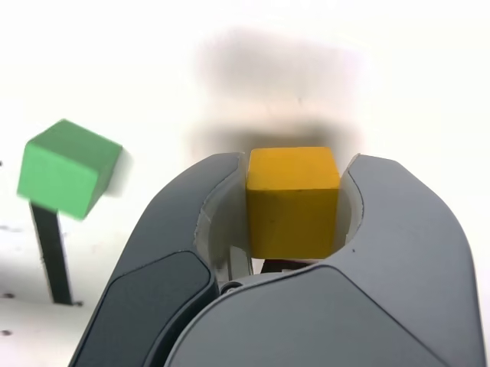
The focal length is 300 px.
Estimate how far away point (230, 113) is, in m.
0.19
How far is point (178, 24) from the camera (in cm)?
16.4
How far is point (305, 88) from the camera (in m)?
0.18
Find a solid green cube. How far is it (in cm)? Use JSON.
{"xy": [69, 162], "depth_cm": 16.5}
